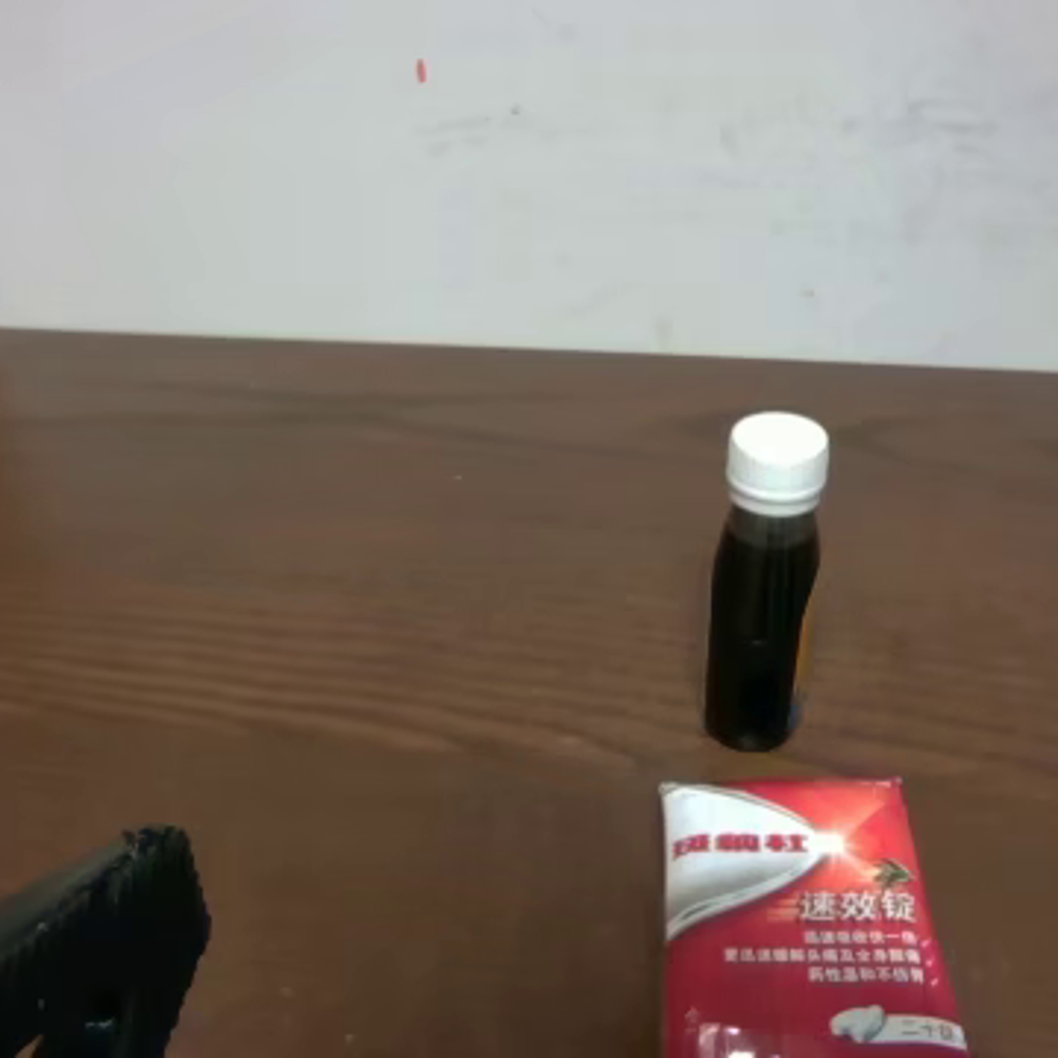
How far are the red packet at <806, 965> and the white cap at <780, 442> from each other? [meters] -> approx. 0.141 m
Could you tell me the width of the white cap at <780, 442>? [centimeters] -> approx. 2.8 cm
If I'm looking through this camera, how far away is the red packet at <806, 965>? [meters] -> approx. 0.223 m
